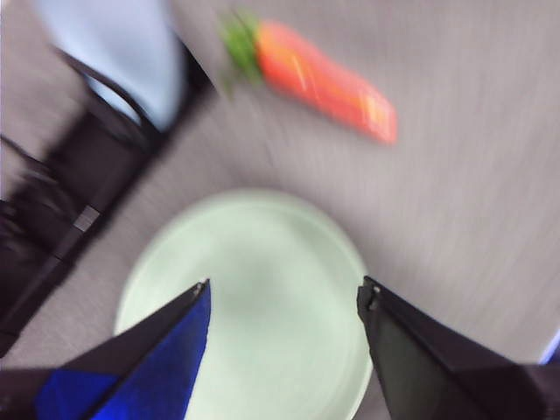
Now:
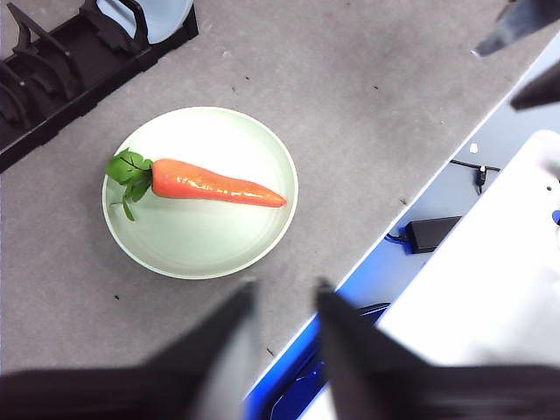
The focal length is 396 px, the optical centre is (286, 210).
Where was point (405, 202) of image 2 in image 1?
out of view
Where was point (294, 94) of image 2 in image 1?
[354, 140]
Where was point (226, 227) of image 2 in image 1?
[282, 373]
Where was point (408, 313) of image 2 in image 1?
out of view
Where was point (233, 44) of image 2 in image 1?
[261, 88]
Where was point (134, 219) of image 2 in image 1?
hidden
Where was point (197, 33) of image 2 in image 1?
[215, 88]
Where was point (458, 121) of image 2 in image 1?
out of view
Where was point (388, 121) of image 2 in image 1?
[518, 147]
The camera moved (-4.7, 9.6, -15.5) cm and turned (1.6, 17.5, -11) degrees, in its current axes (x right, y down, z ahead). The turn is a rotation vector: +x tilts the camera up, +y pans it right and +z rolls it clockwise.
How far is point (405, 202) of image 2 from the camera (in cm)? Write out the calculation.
Same point in image 1: out of view, so can't triangulate
Depth ~ 44.7 cm
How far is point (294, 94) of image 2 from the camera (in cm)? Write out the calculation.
Same point in image 1: (354, 140)
Lens distortion: small
With the camera's turn undone = (354, 140) rotated by (-1.6, -17.5, 11) degrees = (244, 154)
Shift in y = 154 - 94 = 60 px
Pixels from centre = 154 - 210 = -56 px
Depth = (focal length * move down - pixels from centre * move ahead) / shift = (396 * 9.6 - (-56) * (-15.5)) / 60 = (3801.6 - 868) / 60 = 2933.6 / 60 = 48.9 cm
